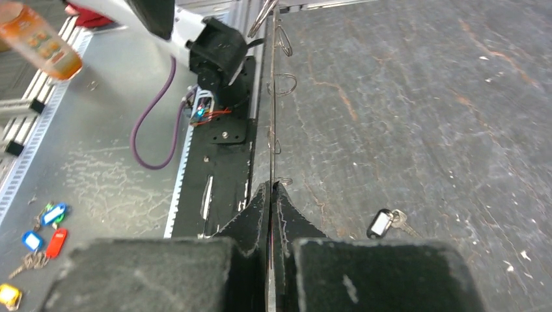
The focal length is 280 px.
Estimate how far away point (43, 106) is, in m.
0.63
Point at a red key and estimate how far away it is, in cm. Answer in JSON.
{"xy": [60, 234], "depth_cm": 47.0}
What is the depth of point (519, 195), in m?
0.36
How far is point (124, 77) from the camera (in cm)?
62.3
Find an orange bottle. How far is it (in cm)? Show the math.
Position in the image: (27, 32)
Edges: (22, 55), (48, 24)
Size in the image = √((48 − 22)² + (55 − 24)²) = 40 px
Physical size ≈ 8.4 cm
Distance from the camera = focal length × physical size ÷ size in the image = 280 × 8.4 ÷ 40 = 58.8 cm
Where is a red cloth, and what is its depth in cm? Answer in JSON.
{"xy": [90, 19], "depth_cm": 72.1}
